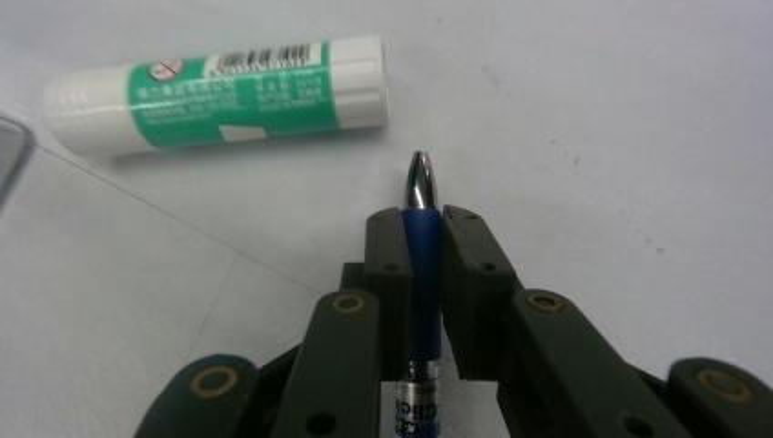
Operator: Point to the blue pen, then give the depth in cm.
Robot: (420, 250), 9.2 cm
Operator: The glue stick near (219, 90) — real length, in cm? Digits only.
Robot: 9.7
